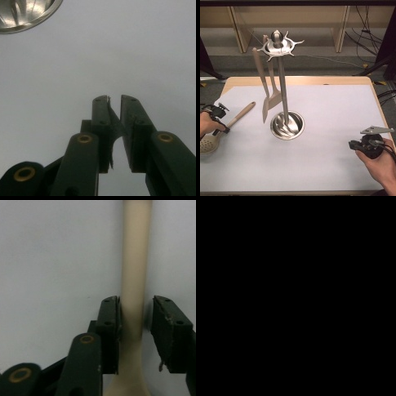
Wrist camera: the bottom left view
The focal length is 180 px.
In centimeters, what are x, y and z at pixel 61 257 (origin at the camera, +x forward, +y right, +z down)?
(13.4, -2.6, -2.9)

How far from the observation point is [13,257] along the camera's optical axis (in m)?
0.136

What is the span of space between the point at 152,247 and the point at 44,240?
7.8cm

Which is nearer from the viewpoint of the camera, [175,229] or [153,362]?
[175,229]

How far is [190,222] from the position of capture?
0.121 m

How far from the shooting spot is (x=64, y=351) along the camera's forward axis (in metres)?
0.152

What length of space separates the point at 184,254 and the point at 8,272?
5.16 inches

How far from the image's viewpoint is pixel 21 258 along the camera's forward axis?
13.6 cm

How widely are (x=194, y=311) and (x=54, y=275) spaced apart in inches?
4.49

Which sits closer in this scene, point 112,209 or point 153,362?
point 112,209

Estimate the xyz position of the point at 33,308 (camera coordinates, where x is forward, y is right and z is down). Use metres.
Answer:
(0.145, -0.049, 0.009)

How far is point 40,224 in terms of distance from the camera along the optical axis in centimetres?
12.9

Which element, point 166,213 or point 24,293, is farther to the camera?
point 24,293

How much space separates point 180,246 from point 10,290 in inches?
5.21

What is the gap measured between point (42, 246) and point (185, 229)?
0.340 feet

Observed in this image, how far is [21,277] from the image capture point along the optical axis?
0.458 ft

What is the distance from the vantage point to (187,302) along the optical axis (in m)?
0.134

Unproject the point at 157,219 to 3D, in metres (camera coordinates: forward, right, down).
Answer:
(0.124, 0.043, -0.058)

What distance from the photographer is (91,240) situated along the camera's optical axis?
12.9cm

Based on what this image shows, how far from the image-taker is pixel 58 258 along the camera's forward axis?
134 mm
